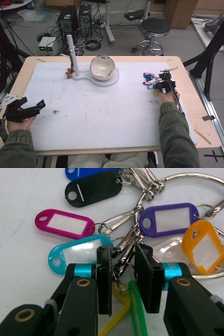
| depth at the surface at (3, 243) | 0.121 m |
| depth to the surface at (161, 330) | 0.100 m |
| estimated depth of the surface at (112, 316) | 0.095 m |
| distance the surface at (9, 219) to the surface at (215, 209) | 0.164 m |
